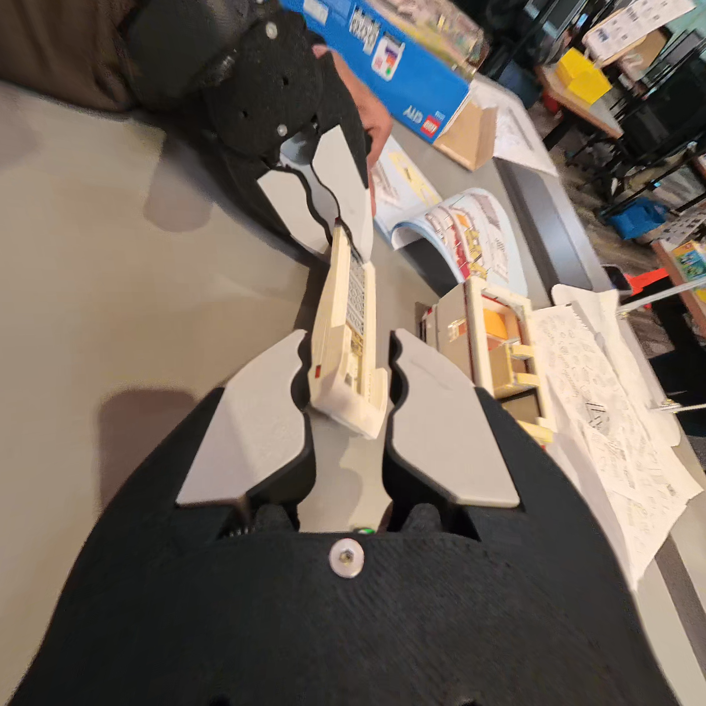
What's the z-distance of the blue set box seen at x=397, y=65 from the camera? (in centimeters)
36.1
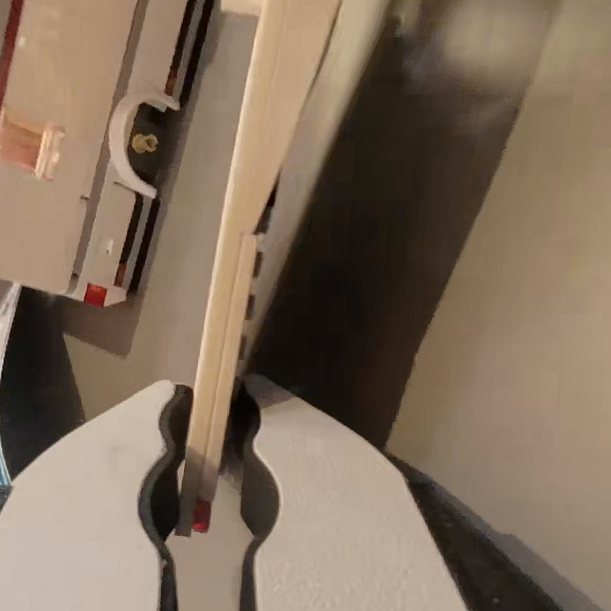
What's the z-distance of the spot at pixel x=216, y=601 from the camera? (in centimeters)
15.3
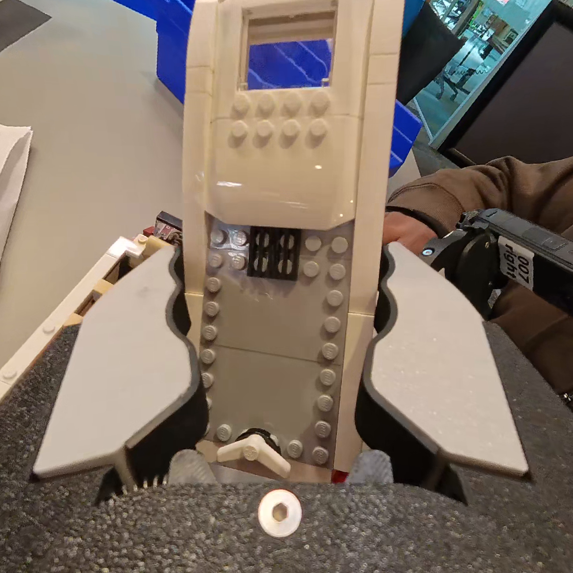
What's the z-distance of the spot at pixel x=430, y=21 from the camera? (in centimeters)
81.4
